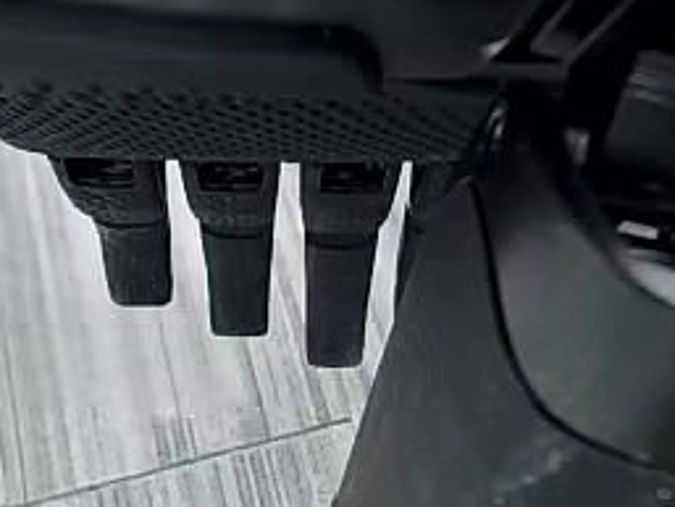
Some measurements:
Could you estimate how far the point at 124,127 is from the camera? Give it in centimeters. Format: JSON
=> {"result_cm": 8.3}
In the actual world, the point at 313,250 is how far from the point at 424,40? Give it in centimeters. Format: JSON
=> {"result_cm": 9.7}
Now find how far the point at 263,137 is from the point at 153,350. Give it in centimeters. Format: JSON
=> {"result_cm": 68.9}
What distance is the point at 263,137 from the camera at? Give it in centimeters. Format: JSON
=> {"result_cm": 8.3}
distance from the point at 72,106 to the point at 298,376? Give it in centimeters. Format: JSON
=> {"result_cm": 65.6}
Let me know how far beyond the point at 72,106 the point at 153,350 sits along the viewing direction. Give it in centimeters. Format: JSON
=> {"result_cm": 66.5}
Which one is more in the foreground, the point at 424,40 or the point at 298,376? Format: JSON
=> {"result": "point at 424,40"}
Camera-to-point at 313,250 range? Give it in centimeters. Format: JSON
=> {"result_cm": 15.8}
